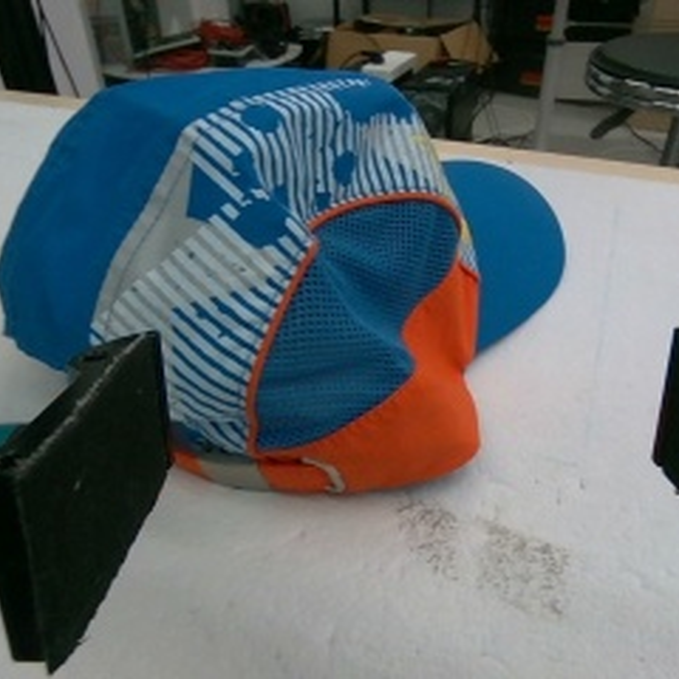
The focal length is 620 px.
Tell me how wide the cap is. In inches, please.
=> 5.9 inches.
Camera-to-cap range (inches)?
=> 6.1 inches.
